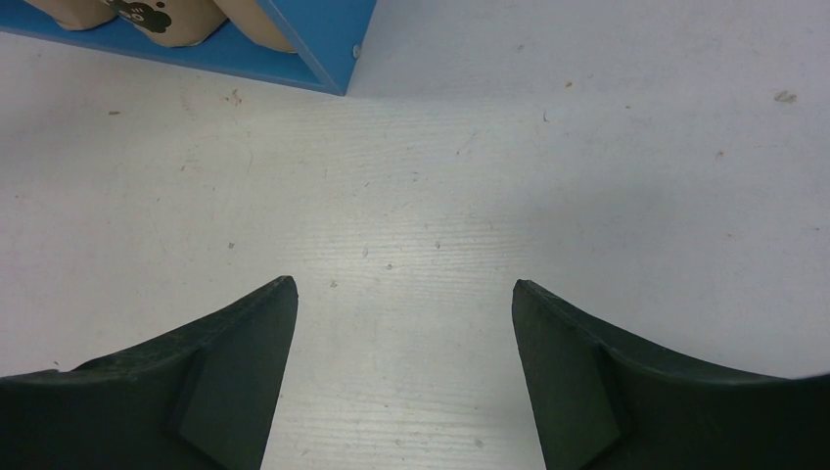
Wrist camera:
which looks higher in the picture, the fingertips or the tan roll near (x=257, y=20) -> The tan roll near (x=257, y=20)
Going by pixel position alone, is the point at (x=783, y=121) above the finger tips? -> Yes
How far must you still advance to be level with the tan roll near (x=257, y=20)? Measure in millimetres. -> Roughly 231 mm
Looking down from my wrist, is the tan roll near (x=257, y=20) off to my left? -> Yes
